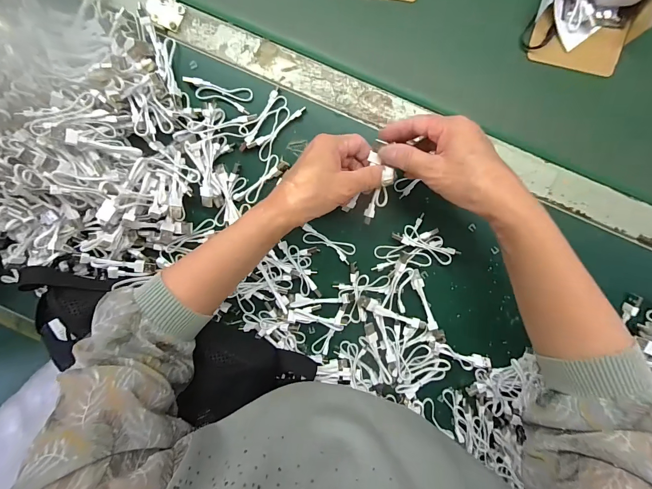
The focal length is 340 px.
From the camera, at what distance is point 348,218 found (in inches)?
15.88

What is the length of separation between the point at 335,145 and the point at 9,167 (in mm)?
331

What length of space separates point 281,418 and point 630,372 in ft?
0.917

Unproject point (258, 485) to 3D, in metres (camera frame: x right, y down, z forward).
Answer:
(-0.044, 0.159, 0.226)

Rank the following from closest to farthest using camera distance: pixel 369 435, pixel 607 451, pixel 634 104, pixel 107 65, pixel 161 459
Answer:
pixel 161 459 → pixel 607 451 → pixel 369 435 → pixel 107 65 → pixel 634 104

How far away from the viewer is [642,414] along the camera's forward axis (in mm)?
246

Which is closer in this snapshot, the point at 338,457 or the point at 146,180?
the point at 338,457

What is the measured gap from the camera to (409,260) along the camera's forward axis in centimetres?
39.7

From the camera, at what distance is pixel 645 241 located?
38.2cm

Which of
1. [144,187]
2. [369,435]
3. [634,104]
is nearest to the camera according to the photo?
[369,435]

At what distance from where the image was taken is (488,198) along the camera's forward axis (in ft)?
0.869

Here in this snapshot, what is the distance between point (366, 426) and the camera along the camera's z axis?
311mm

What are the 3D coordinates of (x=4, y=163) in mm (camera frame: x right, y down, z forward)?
(-322, -82, 349)

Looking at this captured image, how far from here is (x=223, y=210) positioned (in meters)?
0.409

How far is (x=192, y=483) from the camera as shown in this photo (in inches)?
9.16

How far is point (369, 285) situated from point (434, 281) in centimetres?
7.6

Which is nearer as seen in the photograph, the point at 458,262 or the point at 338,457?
the point at 338,457

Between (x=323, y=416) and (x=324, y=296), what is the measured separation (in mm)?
137

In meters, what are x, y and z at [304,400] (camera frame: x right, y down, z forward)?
(-0.020, 0.147, 0.323)

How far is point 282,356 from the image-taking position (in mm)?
420

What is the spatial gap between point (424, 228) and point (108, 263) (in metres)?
0.368

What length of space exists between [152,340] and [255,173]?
21.4 centimetres

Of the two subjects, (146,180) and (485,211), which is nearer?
(485,211)
